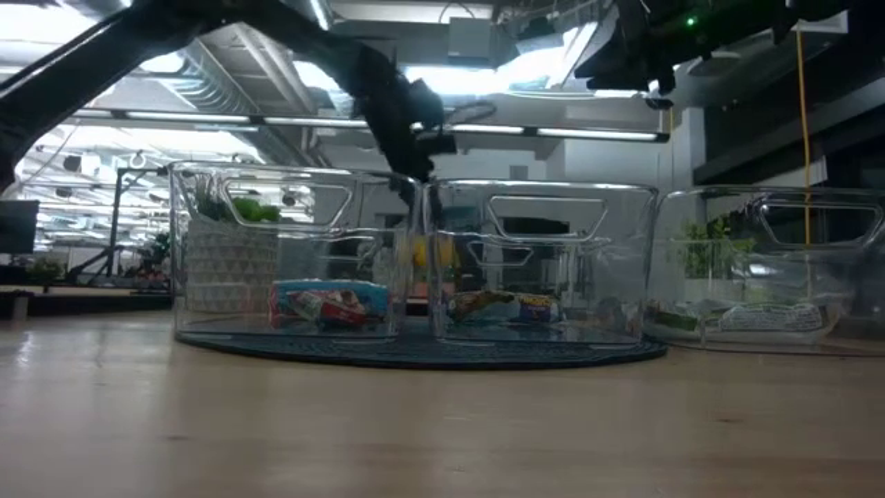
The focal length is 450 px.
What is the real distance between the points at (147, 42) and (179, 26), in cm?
3.6
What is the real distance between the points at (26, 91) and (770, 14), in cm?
72.4
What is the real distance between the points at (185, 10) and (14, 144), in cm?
21.1
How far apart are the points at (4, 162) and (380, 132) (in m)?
0.42
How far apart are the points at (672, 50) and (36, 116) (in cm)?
65.2
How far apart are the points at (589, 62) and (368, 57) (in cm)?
30.4
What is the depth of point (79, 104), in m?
0.45
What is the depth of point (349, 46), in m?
0.64
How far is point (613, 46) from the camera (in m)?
0.54
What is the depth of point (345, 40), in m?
0.64
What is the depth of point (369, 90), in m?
0.68
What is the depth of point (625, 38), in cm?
47.4
